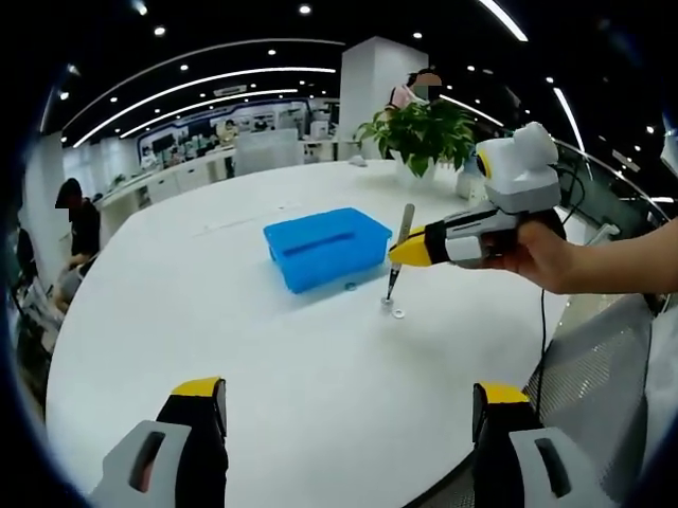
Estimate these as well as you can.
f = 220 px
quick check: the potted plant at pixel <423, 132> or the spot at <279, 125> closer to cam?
The potted plant at pixel <423, 132>.
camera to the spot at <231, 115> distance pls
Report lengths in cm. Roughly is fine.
357 centimetres.
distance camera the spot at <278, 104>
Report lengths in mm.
3909 millimetres.
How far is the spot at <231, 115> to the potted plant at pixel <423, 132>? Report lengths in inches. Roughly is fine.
208 inches.
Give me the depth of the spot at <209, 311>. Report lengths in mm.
257 millimetres.
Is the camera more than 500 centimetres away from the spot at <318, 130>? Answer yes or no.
No.
